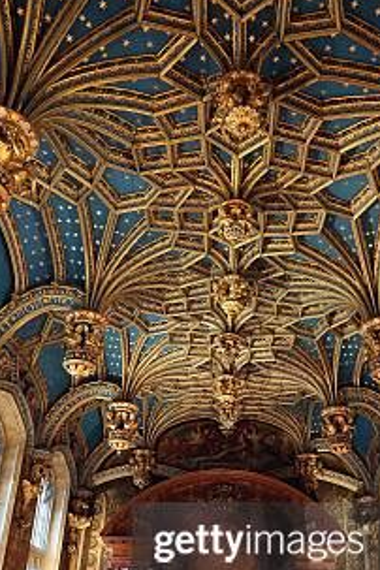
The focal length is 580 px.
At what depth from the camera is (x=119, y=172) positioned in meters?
12.2

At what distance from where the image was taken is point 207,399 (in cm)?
2098

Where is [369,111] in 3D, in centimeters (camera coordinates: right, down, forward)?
(307, -288, 1026)

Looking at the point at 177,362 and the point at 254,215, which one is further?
the point at 177,362

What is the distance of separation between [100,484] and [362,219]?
13.8 metres

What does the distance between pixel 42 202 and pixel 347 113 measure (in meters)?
6.25

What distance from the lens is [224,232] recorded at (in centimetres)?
1177

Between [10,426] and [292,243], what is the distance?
8.68 metres

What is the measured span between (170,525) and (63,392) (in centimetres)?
645

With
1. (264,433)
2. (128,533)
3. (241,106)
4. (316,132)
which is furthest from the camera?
(264,433)

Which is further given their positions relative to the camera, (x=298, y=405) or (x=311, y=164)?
(x=298, y=405)

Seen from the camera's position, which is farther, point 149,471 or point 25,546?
point 149,471

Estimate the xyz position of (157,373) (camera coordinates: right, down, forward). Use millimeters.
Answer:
(-1033, 2871, 18469)

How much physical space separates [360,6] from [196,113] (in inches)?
129

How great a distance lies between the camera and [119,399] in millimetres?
16928

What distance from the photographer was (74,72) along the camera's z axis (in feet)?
32.6

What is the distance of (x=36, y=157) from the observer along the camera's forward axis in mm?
11775

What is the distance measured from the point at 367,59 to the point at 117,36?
3.97 m

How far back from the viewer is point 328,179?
38.8 feet

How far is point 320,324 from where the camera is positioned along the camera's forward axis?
1599 centimetres

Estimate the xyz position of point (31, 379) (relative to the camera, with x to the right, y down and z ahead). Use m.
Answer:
(-4.30, 2.61, 15.87)

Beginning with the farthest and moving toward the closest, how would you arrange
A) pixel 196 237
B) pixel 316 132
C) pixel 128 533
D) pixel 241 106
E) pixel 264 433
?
pixel 264 433 > pixel 128 533 > pixel 196 237 > pixel 316 132 > pixel 241 106

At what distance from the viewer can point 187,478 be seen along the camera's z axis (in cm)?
1937
